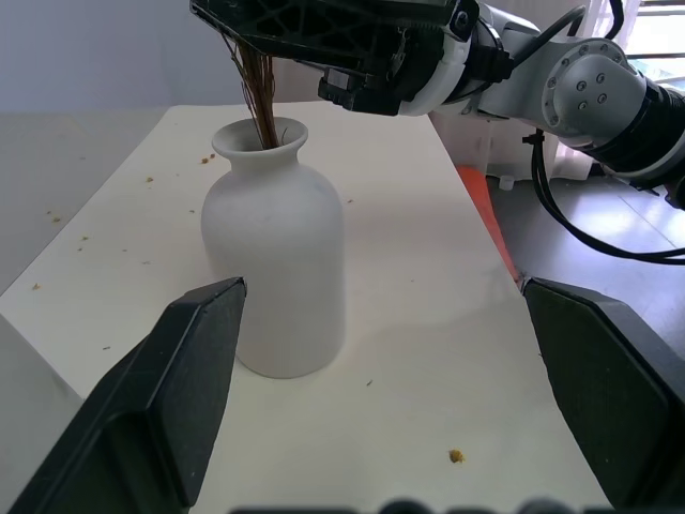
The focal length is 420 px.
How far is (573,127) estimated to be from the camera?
254 millimetres

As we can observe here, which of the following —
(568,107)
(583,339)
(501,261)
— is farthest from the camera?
(501,261)

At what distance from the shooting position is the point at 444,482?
0.666 ft

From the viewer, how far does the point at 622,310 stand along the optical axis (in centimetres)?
7.7

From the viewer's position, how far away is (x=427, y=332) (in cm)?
27.8

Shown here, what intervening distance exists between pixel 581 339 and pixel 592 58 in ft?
0.72

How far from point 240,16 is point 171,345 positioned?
4.59 inches

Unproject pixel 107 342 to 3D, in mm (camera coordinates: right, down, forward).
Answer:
(-159, 56, 281)

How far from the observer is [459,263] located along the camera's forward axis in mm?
334

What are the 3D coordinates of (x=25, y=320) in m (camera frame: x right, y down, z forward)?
(-0.230, 0.045, 0.301)

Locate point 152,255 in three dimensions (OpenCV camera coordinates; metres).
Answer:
(-0.162, -0.003, 0.356)

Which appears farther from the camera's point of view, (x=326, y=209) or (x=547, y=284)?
(x=326, y=209)

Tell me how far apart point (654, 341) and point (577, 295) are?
0.66 inches

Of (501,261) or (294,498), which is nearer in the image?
(294,498)

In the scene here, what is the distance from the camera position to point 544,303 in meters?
0.09

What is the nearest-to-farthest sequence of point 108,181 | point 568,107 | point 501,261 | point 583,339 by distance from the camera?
point 583,339, point 568,107, point 501,261, point 108,181

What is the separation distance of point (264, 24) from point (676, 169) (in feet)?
0.88

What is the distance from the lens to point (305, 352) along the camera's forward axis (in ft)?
0.78

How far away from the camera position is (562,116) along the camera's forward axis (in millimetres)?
248

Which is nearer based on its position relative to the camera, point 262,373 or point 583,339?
point 583,339

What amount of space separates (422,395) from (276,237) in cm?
12.5

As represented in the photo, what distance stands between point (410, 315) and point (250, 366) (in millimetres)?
112

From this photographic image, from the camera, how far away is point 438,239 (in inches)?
14.25
